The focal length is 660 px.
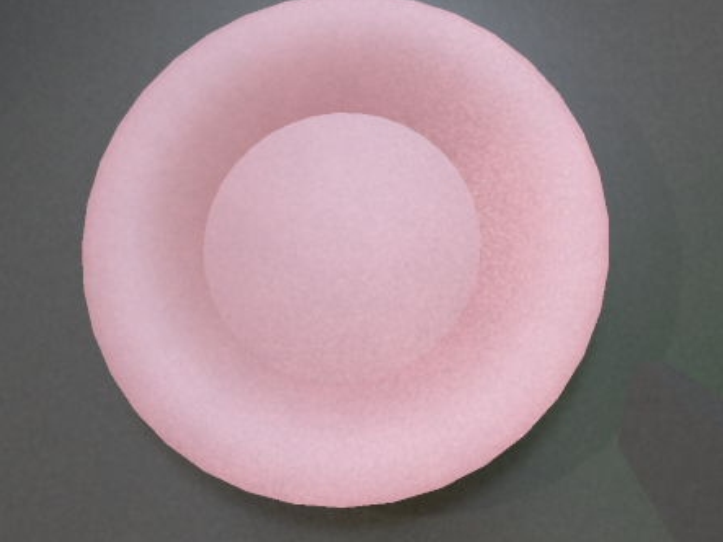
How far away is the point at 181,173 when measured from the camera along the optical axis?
0.195 meters

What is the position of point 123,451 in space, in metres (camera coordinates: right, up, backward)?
(-0.069, -0.052, -0.188)

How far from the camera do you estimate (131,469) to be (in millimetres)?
187

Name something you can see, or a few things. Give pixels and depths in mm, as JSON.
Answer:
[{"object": "plate", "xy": [345, 250], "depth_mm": 192}]

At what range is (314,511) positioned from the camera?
0.594 feet

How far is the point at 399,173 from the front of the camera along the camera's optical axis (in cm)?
19.6

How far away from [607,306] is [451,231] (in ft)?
0.158

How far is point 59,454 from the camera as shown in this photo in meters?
0.189

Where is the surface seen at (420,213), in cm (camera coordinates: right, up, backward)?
(1.7, 1.7, -19.3)

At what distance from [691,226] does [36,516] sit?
20.4 cm

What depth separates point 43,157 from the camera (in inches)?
8.24

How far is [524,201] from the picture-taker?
18.5 centimetres

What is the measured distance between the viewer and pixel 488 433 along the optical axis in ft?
0.554
